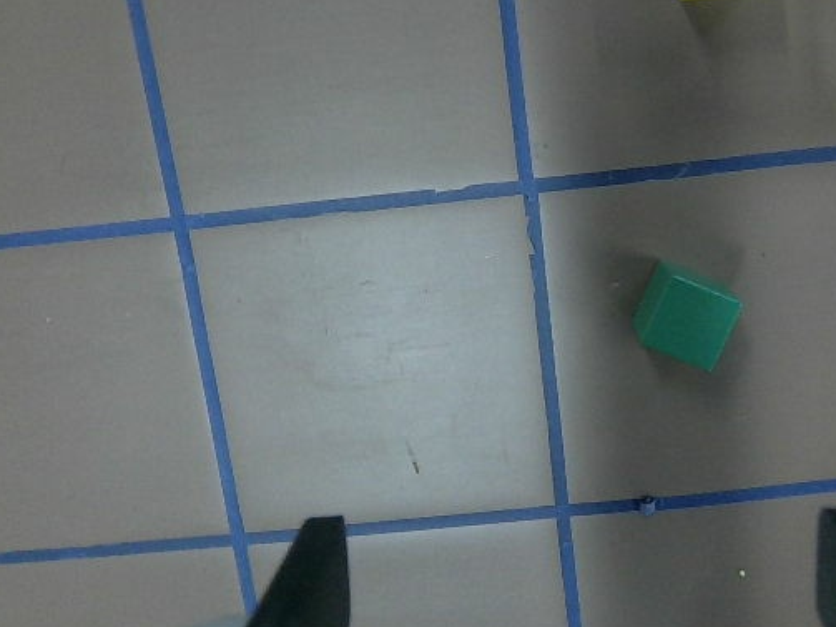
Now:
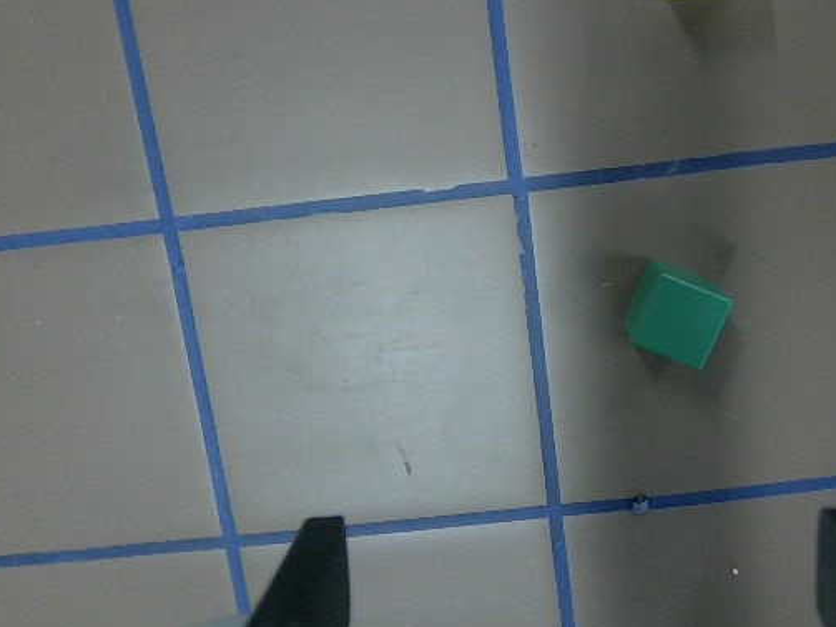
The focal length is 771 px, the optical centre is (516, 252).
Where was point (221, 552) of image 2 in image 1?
[229, 550]
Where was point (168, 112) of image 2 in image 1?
[180, 110]
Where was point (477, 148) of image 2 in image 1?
[488, 149]
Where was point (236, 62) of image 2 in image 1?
[249, 61]
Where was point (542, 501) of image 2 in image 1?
[550, 501]
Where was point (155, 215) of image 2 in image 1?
[166, 213]
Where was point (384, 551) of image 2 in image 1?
[392, 550]
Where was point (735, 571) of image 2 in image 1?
[742, 573]
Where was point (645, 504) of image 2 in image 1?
[653, 505]
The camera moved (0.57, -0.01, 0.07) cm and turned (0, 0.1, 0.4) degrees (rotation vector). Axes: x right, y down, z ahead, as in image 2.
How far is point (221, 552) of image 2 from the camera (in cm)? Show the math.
In image 1: (229, 550)
Lens distortion: small
Corrected for the turn = (229, 550) rotated by (0, -0.1, -0.4) degrees = (230, 552)
Shift in x = 230 - 221 = 9 px, too small to triangulate
Estimated depth ≈ 56.7 cm
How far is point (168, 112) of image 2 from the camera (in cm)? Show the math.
In image 1: (180, 110)
Lens distortion: small
Corrected for the turn = (180, 110) rotated by (0, -0.1, -0.4) degrees = (177, 112)
Shift in x = 177 - 168 = 9 px, too small to triangulate
Estimated depth ≈ 50.4 cm
